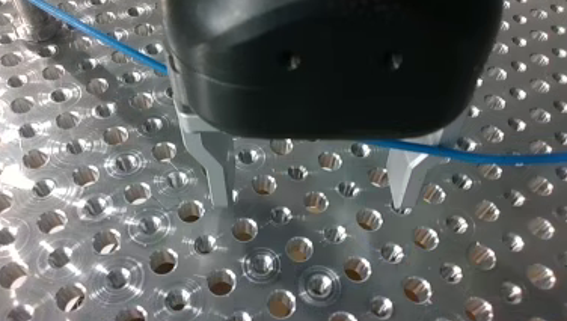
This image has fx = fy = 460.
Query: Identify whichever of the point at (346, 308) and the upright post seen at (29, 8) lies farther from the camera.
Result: the upright post seen at (29, 8)
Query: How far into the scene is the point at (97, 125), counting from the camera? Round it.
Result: ~18 cm
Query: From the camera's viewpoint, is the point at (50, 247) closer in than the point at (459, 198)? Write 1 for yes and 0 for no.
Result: 1
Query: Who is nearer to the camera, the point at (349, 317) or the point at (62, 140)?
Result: the point at (349, 317)
